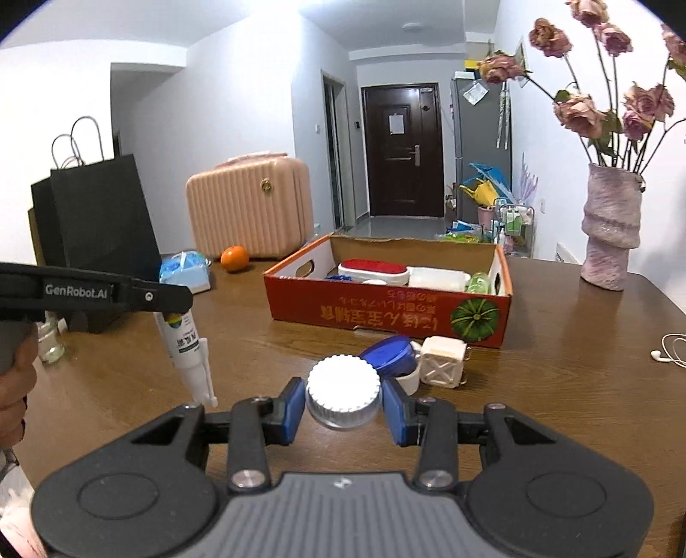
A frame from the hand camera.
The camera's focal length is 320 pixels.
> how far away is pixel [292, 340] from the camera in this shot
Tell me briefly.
Around 0.42m.
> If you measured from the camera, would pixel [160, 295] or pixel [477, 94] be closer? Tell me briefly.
Pixel [160, 295], by the look of it.
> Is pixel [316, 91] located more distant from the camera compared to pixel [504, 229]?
yes
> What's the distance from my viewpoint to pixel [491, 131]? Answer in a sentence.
Pixel [491, 131] sits about 2.44m away.
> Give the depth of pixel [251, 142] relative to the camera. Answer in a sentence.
Its depth is about 2.77m.
